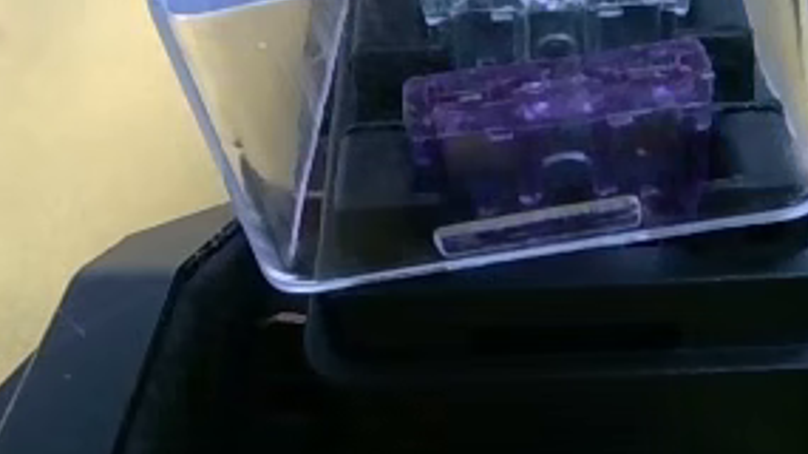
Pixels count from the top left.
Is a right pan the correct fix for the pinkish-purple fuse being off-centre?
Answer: yes
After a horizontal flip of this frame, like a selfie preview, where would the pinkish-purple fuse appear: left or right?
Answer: left
